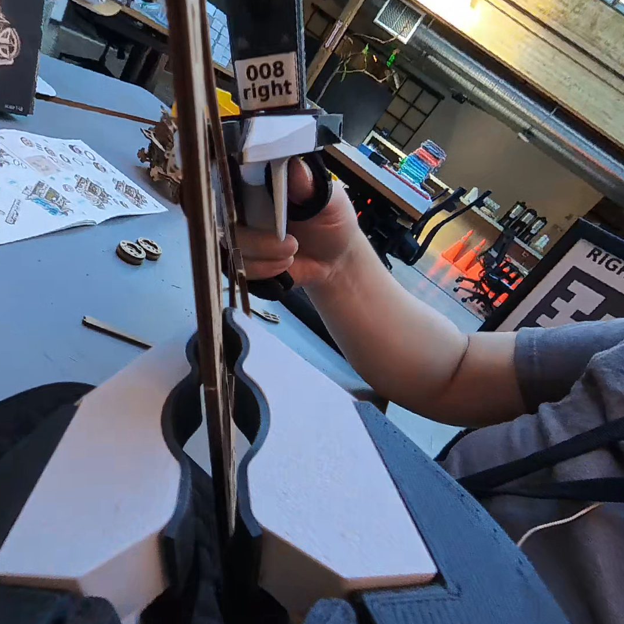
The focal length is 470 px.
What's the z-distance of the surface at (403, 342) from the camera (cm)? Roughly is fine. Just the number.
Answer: 43
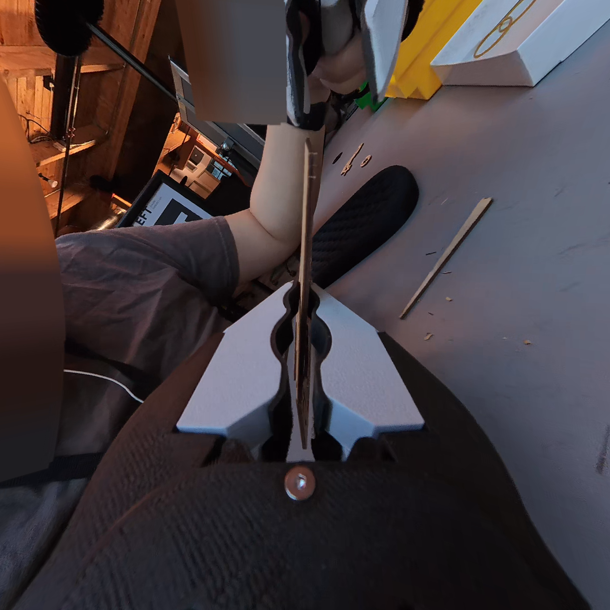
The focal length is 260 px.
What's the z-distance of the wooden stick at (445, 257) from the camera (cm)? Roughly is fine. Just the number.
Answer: 18
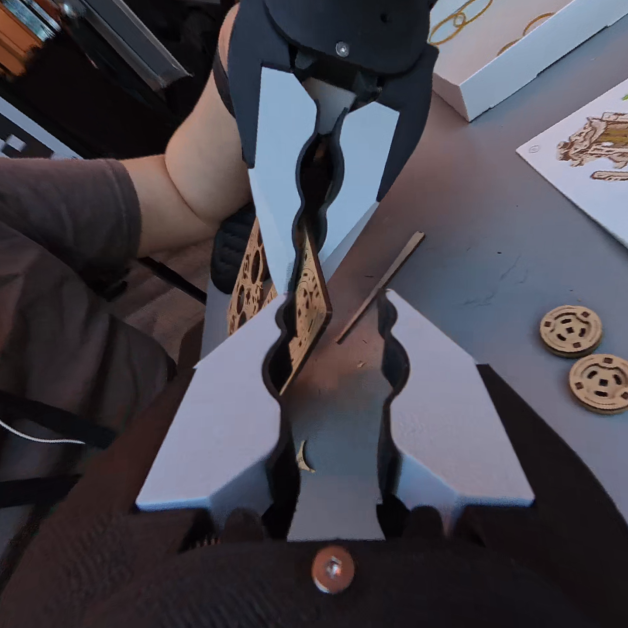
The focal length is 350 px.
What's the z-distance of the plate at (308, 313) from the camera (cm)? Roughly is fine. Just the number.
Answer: 16
